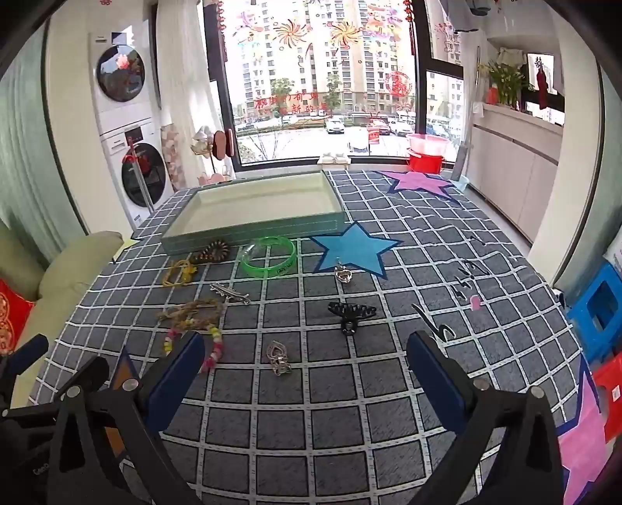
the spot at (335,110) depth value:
1769 mm
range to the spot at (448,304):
227 mm
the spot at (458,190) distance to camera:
473 mm
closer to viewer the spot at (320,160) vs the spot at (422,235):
the spot at (422,235)
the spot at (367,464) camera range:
122 mm
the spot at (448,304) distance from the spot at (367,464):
184 mm
